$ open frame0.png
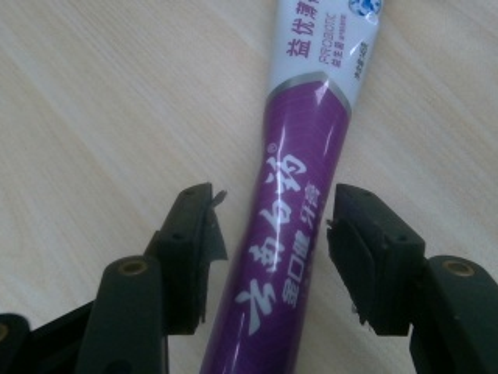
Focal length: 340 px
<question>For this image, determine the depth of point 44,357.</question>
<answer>5.8 centimetres.</answer>
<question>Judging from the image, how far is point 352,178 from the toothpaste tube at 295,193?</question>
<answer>4.2 centimetres.</answer>
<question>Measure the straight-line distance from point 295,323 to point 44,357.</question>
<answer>6.4 centimetres.</answer>
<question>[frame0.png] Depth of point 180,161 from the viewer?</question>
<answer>14.3 centimetres.</answer>
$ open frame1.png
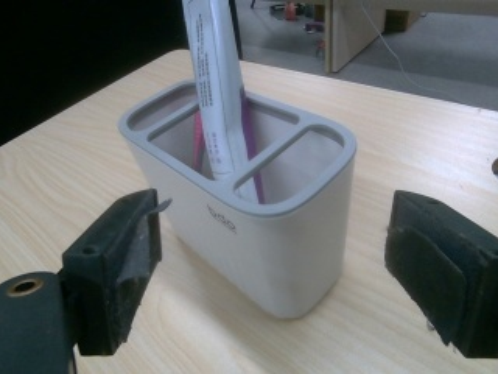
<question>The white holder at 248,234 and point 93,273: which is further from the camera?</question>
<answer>The white holder at 248,234.</answer>
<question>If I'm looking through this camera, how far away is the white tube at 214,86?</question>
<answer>20.7 centimetres.</answer>
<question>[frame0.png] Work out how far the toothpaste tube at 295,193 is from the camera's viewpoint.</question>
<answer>10.8 centimetres.</answer>
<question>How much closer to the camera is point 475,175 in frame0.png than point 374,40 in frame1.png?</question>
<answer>180.6 centimetres.</answer>
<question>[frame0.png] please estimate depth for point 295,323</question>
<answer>9.7 centimetres.</answer>
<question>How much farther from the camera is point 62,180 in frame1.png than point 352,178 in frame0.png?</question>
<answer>23.9 centimetres.</answer>
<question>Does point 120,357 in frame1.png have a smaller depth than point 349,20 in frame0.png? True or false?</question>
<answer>False.</answer>
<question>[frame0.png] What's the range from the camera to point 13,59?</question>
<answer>15.5 centimetres.</answer>
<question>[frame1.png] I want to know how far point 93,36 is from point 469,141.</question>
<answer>63.9 centimetres.</answer>
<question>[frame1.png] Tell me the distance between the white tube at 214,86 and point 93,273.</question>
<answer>16.3 centimetres.</answer>
